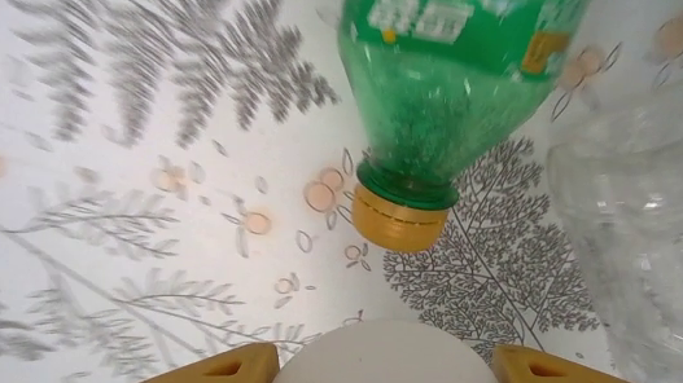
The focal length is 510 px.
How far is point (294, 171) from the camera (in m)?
0.176
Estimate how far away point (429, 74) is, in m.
0.121
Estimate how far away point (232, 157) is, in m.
0.172
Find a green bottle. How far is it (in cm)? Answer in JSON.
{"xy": [473, 5], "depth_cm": 11.1}
